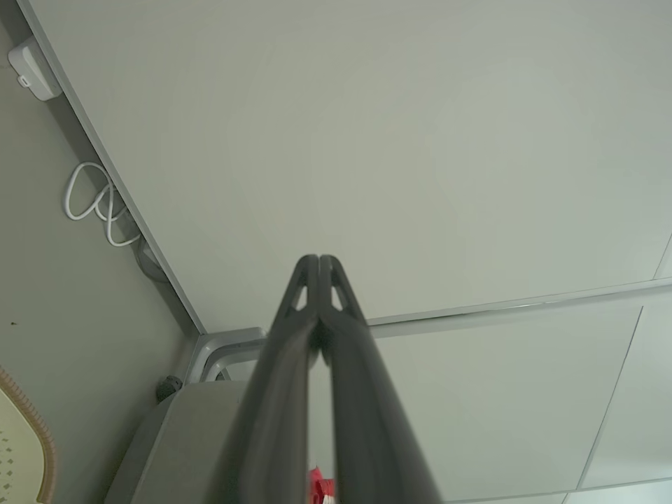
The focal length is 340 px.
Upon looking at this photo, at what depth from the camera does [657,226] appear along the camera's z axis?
29.99 inches

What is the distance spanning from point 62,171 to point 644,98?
3.645 ft

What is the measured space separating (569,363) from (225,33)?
1.209 m

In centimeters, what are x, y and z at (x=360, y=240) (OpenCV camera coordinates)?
(5.6, -2.7, 78.1)

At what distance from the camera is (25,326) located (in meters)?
0.525

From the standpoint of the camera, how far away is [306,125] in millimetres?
635

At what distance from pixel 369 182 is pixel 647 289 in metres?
0.767

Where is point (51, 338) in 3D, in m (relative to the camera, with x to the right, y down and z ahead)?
(-0.491, 0.150, 0.569)

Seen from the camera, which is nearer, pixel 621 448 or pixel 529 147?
pixel 529 147

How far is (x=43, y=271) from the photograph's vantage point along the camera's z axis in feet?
1.871

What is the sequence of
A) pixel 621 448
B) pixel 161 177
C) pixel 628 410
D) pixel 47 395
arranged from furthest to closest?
pixel 621 448 → pixel 628 410 → pixel 161 177 → pixel 47 395

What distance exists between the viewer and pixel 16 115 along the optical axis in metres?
0.553

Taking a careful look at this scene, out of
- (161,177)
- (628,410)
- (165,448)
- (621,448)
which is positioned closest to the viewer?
(165,448)

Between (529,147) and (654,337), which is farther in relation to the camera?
(654,337)

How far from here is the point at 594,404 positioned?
1.131m

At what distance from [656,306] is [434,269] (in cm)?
59.5

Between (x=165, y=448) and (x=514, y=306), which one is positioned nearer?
(x=165, y=448)

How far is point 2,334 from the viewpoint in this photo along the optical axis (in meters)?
0.486

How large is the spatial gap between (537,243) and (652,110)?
327 millimetres

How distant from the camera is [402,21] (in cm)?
54.4

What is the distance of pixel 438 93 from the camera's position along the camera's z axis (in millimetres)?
608

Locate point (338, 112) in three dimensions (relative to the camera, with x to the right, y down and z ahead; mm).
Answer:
(5, -258, 623)

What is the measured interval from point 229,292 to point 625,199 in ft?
3.044
